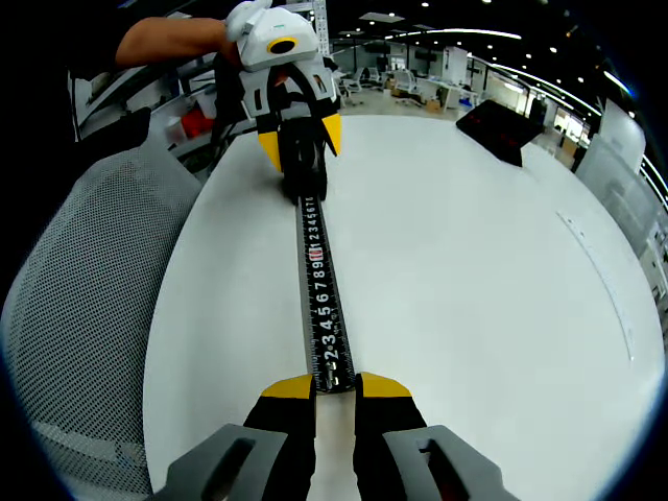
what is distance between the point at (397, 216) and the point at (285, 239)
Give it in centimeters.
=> Around 11.1 centimeters.
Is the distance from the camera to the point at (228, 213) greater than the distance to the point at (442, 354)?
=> Yes.
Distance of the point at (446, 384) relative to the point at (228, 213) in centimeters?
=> Around 27.1 centimeters.
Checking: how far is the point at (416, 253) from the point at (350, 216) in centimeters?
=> Around 7.5 centimeters.
